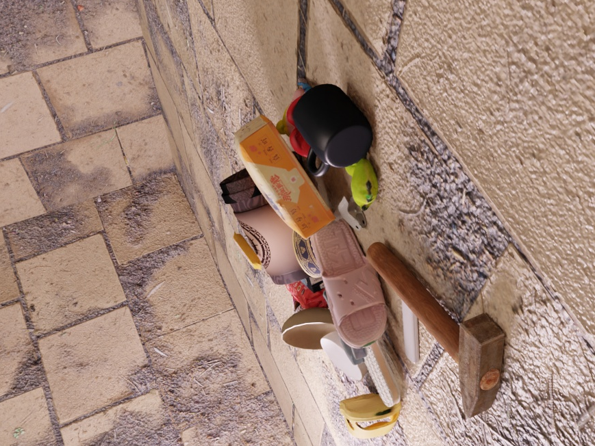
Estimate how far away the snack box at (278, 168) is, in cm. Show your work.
Endpoints: (243, 125), (317, 232)
True span ≈ 22.0 cm
Span in pixels = sqrt((317 - 243)^2 + (232 - 125)^2) = 130 px
Focal length ≈ 630 px
Depth = focal length * true span / span in pixels = 630 * 22.0 / 130 = 106.6 cm
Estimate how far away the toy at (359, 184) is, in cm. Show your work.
Endpoints: (355, 163), (367, 209)
True span ≈ 7.0 cm
Span in pixels = sqrt((367 - 355)^2 + (209 - 163)^2) = 48 px
Depth = focal length * true span / span in pixels = 630 * 7.0 / 48 = 91.9 cm
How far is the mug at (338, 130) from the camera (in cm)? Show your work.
Endpoints: (319, 85), (346, 167)
True span ≈ 12.2 cm
Span in pixels = sqrt((346 - 319)^2 + (167 - 85)^2) = 86 px
Depth = focal length * true span / span in pixels = 630 * 12.2 / 86 = 89.4 cm
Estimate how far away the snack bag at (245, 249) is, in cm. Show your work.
Endpoints: (235, 232), (260, 269)
True span ≈ 8.7 cm
Span in pixels = sqrt((260 - 235)^2 + (269 - 232)^2) = 45 px
Depth = focal length * true span / span in pixels = 630 * 8.7 / 45 = 121.8 cm
